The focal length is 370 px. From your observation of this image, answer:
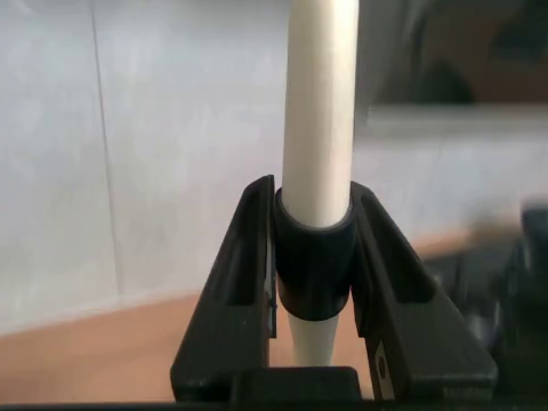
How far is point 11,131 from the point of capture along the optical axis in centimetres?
52.6

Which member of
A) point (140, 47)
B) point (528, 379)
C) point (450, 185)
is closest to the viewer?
point (140, 47)

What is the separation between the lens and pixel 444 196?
1.00m

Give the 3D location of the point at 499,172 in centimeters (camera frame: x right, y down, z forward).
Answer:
(66.5, -9.6, 107.5)

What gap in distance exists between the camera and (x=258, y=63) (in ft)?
2.12

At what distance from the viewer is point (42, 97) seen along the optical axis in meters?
0.52

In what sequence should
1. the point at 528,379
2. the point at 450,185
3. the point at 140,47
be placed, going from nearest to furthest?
the point at 140,47 < the point at 528,379 < the point at 450,185

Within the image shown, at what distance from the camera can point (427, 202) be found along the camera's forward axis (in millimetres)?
1010

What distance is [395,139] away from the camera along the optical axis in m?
0.86

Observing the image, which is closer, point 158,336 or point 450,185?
point 158,336

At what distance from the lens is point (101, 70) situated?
0.54 metres

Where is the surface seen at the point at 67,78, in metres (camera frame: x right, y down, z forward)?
(-0.292, -0.181, 0.528)

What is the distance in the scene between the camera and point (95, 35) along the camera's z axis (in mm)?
519

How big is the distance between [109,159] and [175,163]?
0.11 meters

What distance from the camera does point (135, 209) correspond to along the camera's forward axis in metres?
0.67

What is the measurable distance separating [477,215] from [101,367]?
3.514 feet

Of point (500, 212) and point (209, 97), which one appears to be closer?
point (209, 97)

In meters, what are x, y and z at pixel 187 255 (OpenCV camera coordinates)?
(-0.179, 0.103, 0.772)

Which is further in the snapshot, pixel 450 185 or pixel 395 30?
pixel 450 185

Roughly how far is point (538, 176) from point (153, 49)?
1227 mm

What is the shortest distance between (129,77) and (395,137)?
57.9 centimetres

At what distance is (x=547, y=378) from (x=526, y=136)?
66.5cm

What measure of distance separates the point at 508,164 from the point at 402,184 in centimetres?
41.1
